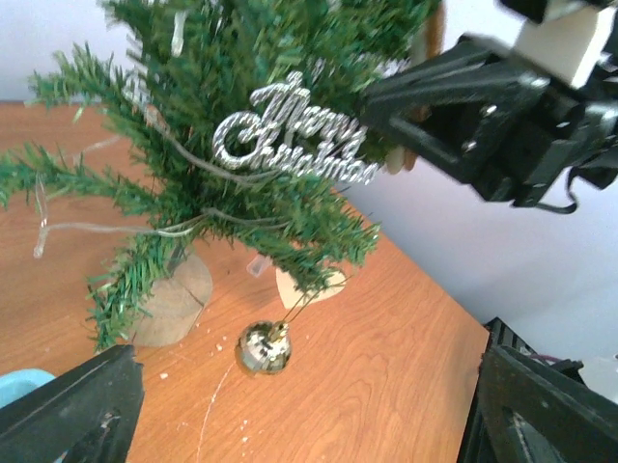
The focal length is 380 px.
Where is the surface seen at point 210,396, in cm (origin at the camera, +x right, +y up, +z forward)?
(-8.8, -15.3, 35.0)

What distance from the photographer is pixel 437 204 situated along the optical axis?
30.37 inches

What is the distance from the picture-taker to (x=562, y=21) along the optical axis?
0.185 metres

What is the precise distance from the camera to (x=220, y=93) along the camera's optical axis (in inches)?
8.70

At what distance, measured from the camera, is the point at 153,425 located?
1.007ft

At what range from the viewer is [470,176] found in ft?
0.724

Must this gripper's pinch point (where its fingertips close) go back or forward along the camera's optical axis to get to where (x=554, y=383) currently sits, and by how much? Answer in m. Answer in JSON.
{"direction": "back", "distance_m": 0.025}

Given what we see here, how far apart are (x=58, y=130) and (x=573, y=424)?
593 millimetres

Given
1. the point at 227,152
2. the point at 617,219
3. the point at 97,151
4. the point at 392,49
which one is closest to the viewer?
the point at 227,152

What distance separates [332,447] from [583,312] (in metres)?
0.576

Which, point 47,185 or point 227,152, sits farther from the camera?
point 47,185

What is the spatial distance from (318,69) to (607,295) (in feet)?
2.378

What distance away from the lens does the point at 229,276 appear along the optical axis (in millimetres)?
471

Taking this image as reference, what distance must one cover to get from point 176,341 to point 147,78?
0.243 m

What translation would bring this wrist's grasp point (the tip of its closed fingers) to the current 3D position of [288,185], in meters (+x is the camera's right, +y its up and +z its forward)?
(-0.011, 0.060, 0.109)

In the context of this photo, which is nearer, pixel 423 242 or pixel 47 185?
pixel 47 185

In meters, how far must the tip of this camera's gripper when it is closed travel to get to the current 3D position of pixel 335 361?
0.388

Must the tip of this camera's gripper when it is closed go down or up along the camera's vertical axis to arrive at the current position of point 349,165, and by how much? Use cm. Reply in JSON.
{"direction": "up", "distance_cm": 7.5}

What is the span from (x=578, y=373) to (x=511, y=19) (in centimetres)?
55.7

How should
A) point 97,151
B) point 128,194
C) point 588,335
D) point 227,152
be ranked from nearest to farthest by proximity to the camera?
point 227,152 → point 128,194 → point 97,151 → point 588,335

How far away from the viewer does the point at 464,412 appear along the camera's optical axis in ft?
1.695

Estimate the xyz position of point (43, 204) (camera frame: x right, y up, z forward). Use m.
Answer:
(-0.280, 0.031, 0.400)

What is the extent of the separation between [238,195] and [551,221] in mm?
649

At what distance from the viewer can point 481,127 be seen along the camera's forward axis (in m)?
0.202

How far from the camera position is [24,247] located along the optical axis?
35.8 cm

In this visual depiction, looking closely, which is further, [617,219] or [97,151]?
[617,219]

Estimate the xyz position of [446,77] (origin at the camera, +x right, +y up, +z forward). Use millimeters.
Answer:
(73, 80, 194)
